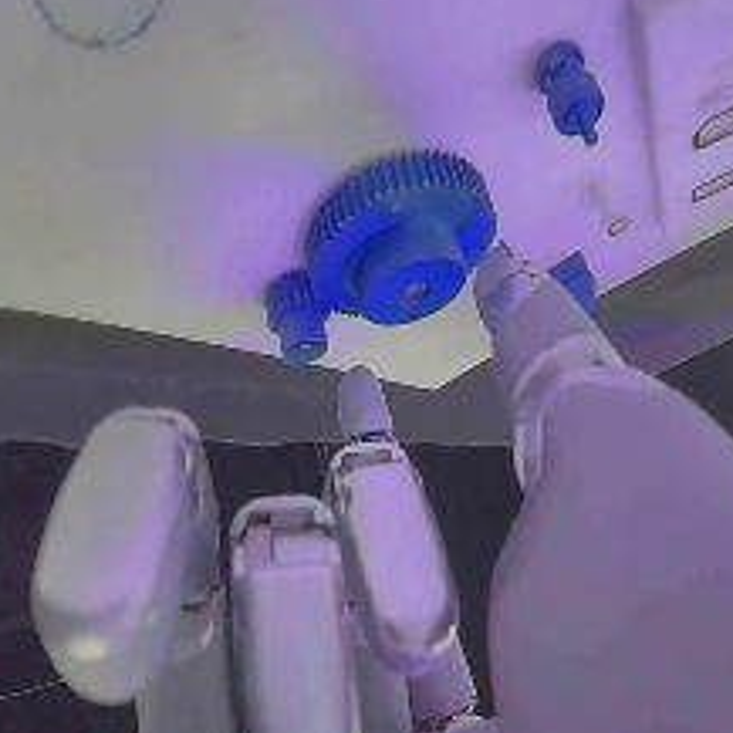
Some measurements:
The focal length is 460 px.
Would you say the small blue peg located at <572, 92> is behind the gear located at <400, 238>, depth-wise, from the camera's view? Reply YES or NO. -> NO
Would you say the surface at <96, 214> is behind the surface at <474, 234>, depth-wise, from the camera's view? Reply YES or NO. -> NO
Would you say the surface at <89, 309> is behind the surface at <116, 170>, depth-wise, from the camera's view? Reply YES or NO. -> YES
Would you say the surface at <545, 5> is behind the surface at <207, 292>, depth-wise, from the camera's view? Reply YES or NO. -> NO
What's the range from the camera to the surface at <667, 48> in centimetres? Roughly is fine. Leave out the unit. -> 9
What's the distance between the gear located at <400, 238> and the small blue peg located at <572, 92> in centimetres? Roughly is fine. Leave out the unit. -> 6
